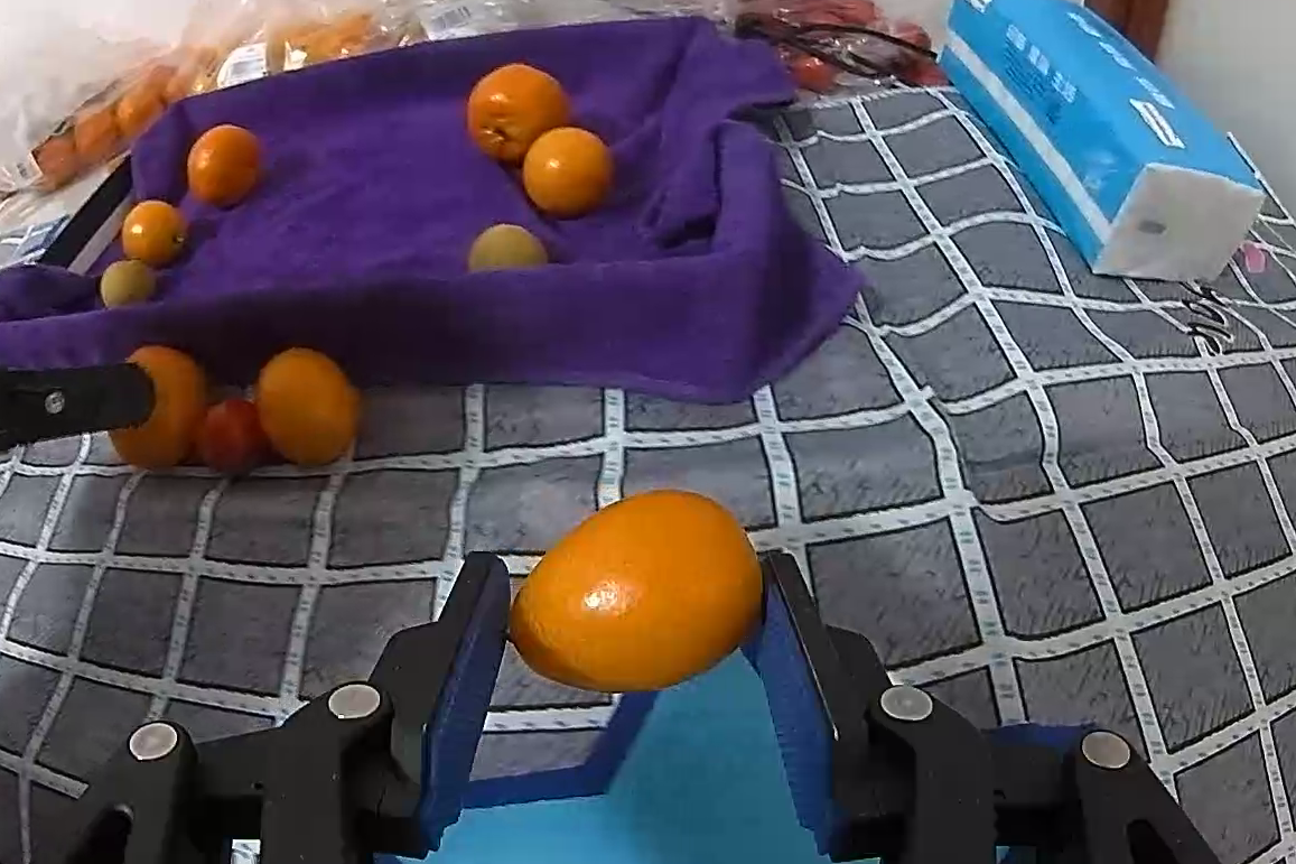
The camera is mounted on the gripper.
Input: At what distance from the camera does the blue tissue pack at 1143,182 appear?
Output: That's 17.6cm.
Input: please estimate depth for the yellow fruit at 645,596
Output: Roughly 10.0cm from the viewpoint.
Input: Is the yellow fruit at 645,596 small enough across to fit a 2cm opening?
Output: nope
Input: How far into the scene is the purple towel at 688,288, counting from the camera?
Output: About 18.1cm.
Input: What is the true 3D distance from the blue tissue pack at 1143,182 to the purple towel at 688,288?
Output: I'd say 16.3cm.
